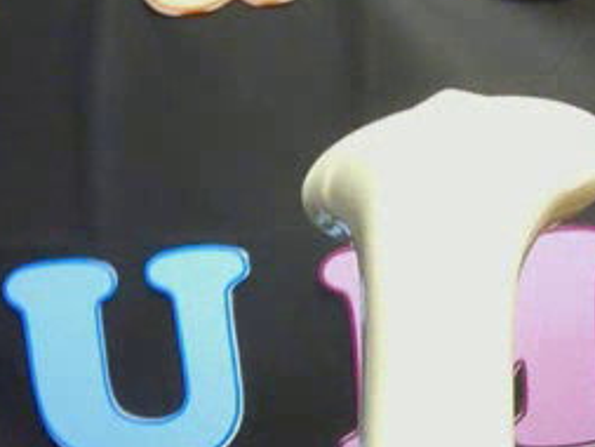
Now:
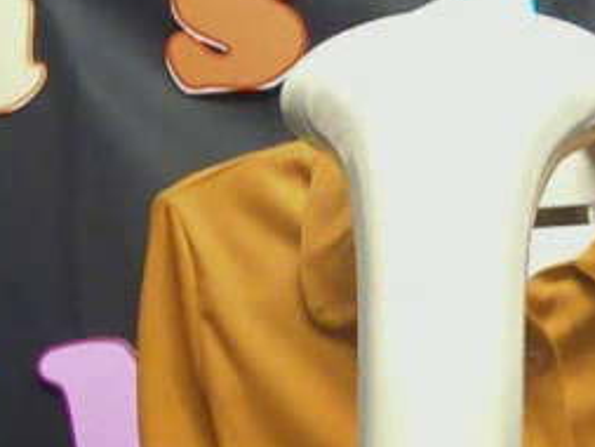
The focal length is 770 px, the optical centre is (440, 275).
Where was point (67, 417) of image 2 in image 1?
[351, 329]
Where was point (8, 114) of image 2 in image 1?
[281, 4]
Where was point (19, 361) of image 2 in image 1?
[300, 266]
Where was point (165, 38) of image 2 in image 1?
out of view
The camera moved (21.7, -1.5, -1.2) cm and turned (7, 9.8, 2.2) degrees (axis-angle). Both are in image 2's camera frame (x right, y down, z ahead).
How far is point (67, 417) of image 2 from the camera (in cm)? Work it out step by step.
Same point in image 1: (351, 329)
Lens distortion: too large to triangulate
Depth by eye ~ 87.4 cm
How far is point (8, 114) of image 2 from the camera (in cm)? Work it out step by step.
Same point in image 1: (281, 4)
Lens distortion: too large to triangulate
Depth by eye ~ 89.3 cm
